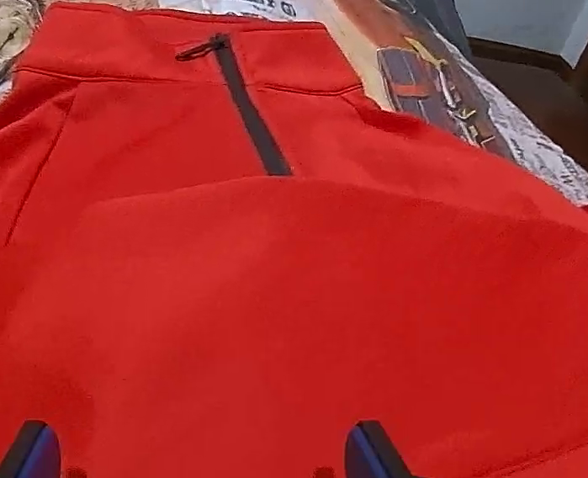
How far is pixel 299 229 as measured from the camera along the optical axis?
20.6 cm

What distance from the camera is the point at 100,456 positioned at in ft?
0.474

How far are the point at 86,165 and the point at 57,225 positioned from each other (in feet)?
0.133

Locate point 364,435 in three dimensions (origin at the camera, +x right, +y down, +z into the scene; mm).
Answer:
(16, 42, 106)

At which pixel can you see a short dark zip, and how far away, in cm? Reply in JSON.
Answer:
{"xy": [245, 109], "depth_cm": 26.7}

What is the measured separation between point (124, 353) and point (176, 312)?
0.079ft

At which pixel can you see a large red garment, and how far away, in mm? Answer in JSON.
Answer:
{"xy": [203, 278], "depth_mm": 190}

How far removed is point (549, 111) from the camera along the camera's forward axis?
1682mm

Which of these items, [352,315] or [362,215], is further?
[362,215]

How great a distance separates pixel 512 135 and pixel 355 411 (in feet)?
1.153

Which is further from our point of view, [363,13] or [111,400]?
[363,13]

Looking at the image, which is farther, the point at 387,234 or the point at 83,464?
the point at 387,234

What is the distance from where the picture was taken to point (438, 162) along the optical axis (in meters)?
0.275

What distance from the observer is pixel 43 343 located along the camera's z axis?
0.583ft

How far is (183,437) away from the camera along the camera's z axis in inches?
5.96

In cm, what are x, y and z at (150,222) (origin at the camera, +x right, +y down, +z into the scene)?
(-5.8, -0.7, 20.6)

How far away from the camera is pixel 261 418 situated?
15.9 cm

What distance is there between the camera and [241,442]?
0.500 ft
